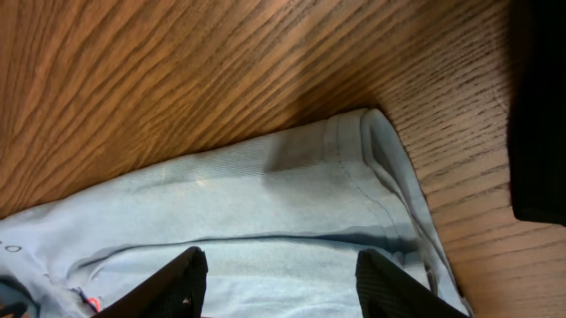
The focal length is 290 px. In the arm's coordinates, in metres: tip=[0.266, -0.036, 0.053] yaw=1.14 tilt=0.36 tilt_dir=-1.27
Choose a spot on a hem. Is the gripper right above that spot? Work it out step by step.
Hem: pixel (371, 150)
Where the gripper would land: (313, 161)
Offset right in the picture ≈ 0.025 m
Offset up in the picture ≈ 0.012 m
Picture right, in the arm's axes = (cos(yaw), sin(yaw)) = (cos(1.14), sin(1.14)) = (0.418, 0.909)
Picture up, in the arm's axes = (-sin(yaw), cos(yaw)) = (-0.909, 0.418)
Move = offset right × picture right + offset up × picture up = 0.025 × (0.418, 0.909) + 0.012 × (-0.909, 0.418) = (0.000, 0.028) m
Goal = tip + move = (0.266, -0.036) + (0.000, 0.028) = (0.266, -0.008) m
Length of the move = √(0.000² + 0.028²) = 0.028 m
Lined up (within 0.02 m)? 0.028 ≥ 0.02, so no
